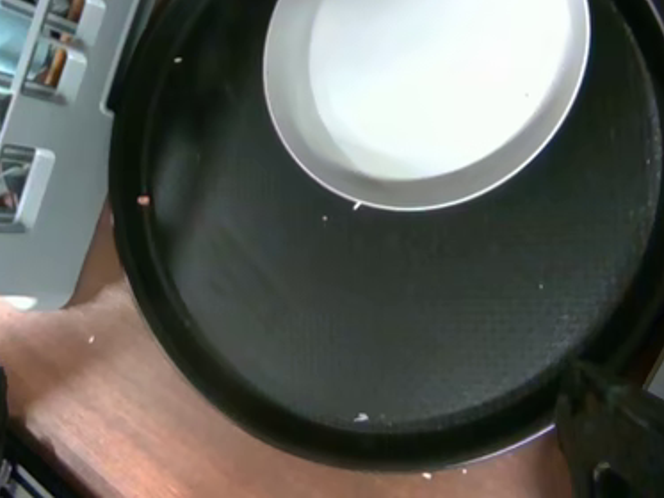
[request] I'm teleoperating. How do I nudge the gripper in its own frame to get to the round tray at (364, 418) (meters)?
[reply] right: 0.051m, down: 0.207m, forward: 0.184m
